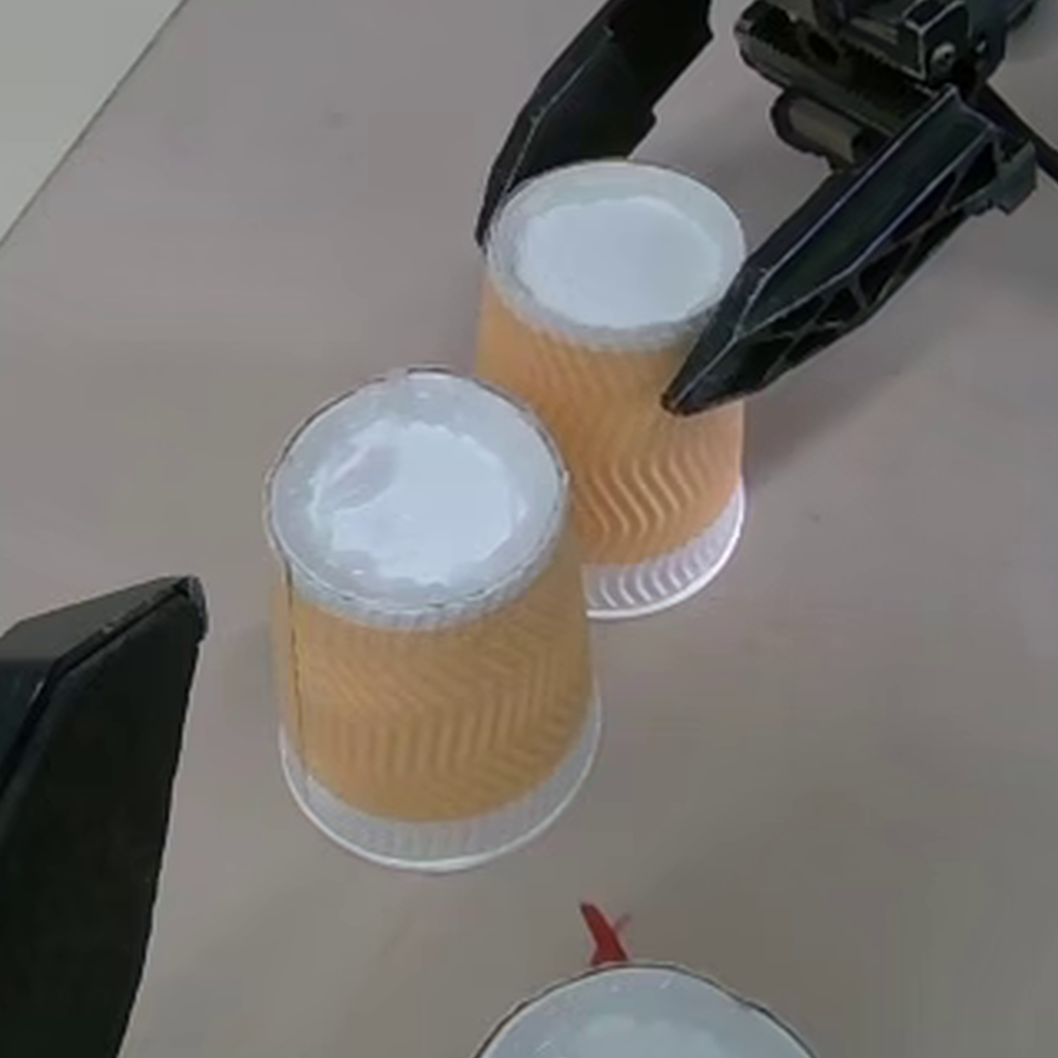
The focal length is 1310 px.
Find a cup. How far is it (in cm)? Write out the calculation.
Location: (436, 668)
Opposite edges: (277, 630), (585, 611)
Size in the image = √((585 - 277)² + (630 - 611)²) = 309 px
Real size ≈ 5.6 cm
Distance from the camera = focal length × real size / size in the image = 1310 × 5.6 / 309 = 23.7 cm
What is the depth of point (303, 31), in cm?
44.9
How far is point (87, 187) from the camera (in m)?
0.401
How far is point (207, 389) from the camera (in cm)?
35.0
